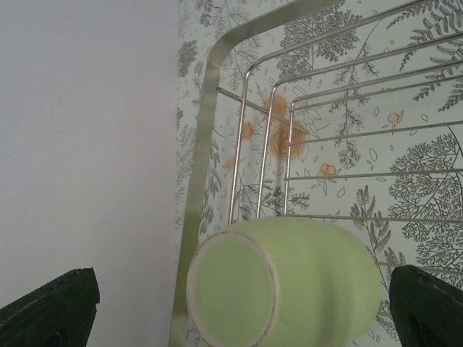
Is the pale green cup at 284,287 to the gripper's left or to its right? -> right
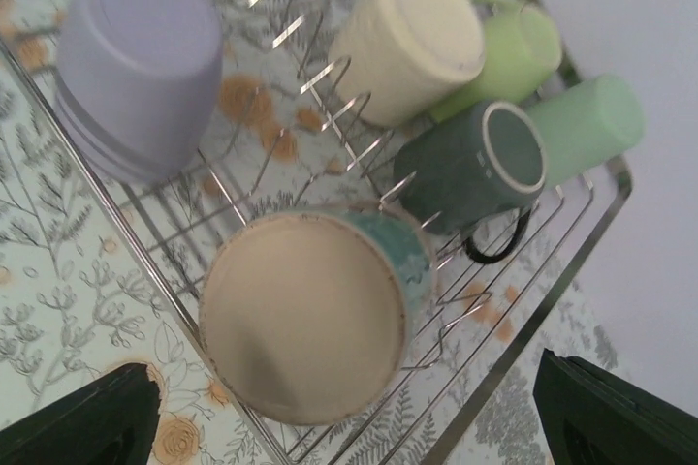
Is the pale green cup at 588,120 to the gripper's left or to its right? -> right
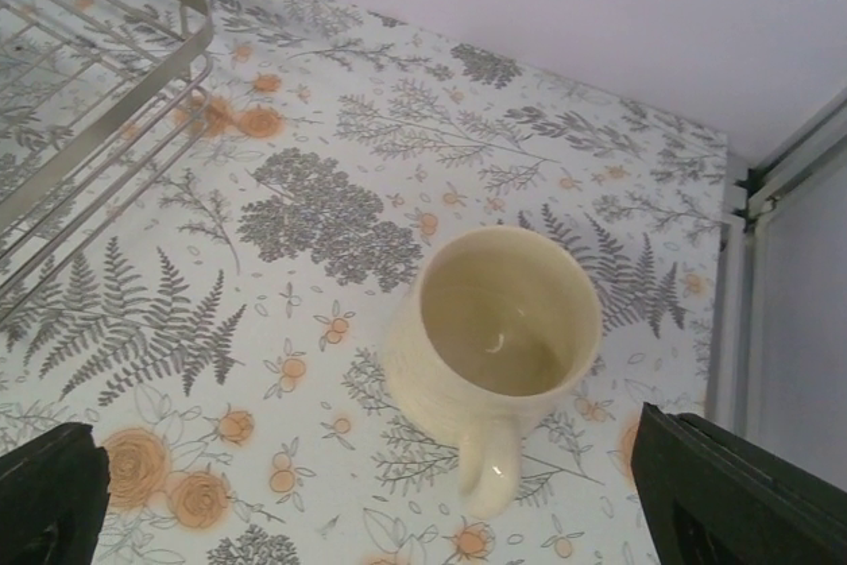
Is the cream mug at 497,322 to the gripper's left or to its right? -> right
